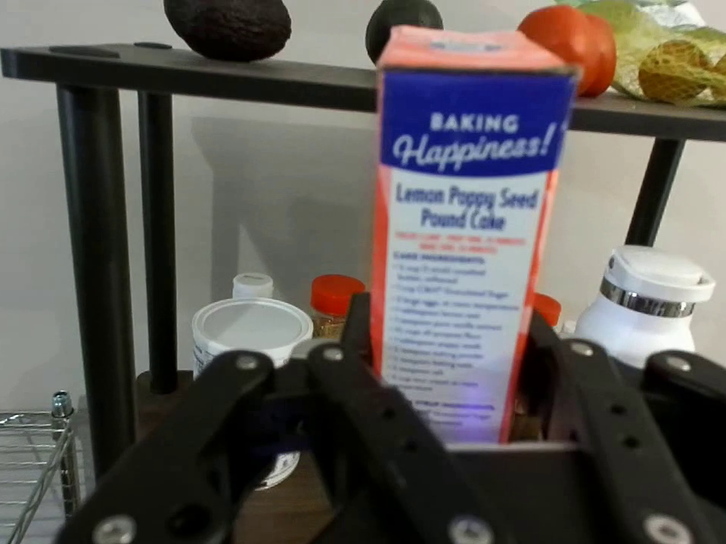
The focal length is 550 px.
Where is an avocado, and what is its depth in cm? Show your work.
Pixel: (231, 29)
Edge pixels: (175, 30), (290, 30)
Apparent size = 290 - 175 = 115 px
Real size ≈ 8.0 cm
Depth = focal length · real size / apparent size = 550 · 8.0 / 115 = 38.3 cm
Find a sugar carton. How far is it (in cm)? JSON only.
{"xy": [476, 88], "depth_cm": 10.0}
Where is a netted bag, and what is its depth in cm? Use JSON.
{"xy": [691, 65], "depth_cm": 42.8}
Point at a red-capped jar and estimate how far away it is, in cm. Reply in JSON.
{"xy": [335, 288], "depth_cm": 56.0}
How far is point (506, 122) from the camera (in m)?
0.103
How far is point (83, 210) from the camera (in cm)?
29.5
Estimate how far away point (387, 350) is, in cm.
13.5
